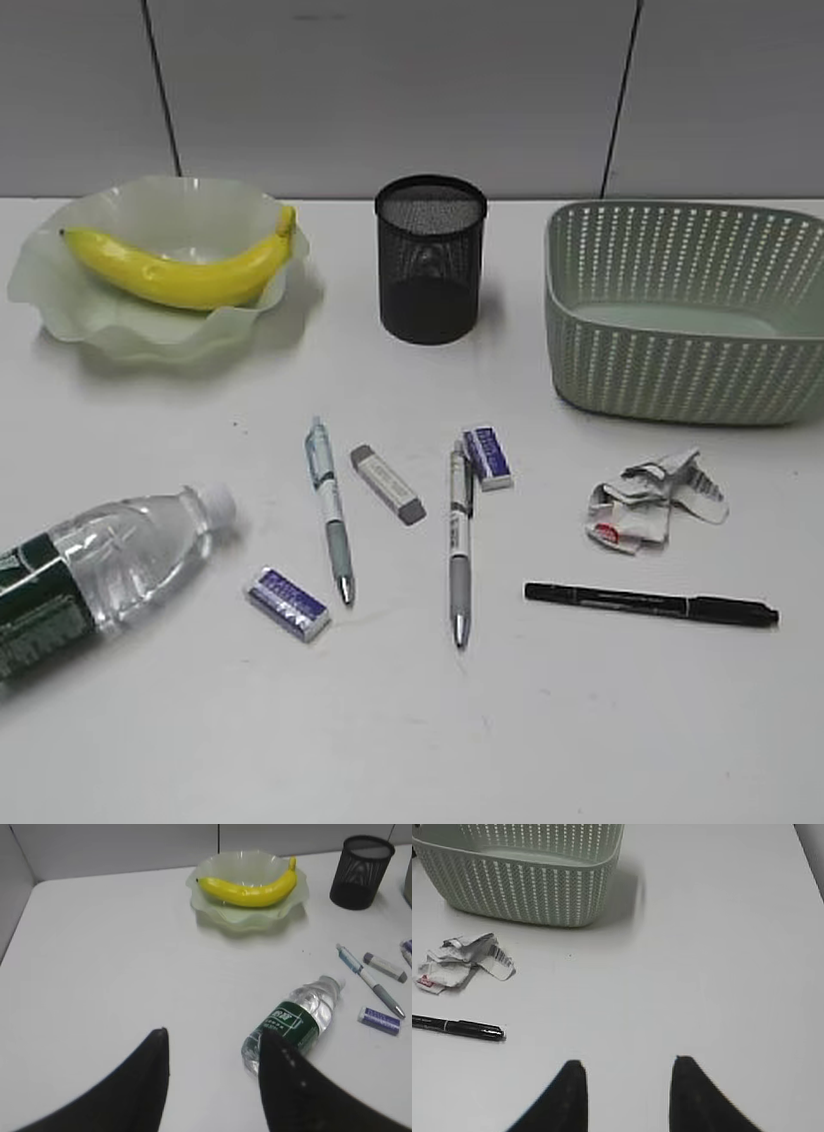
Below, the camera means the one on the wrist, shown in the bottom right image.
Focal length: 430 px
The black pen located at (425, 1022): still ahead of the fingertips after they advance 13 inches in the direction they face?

No

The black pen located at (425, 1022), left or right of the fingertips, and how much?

Left by 6.8 inches

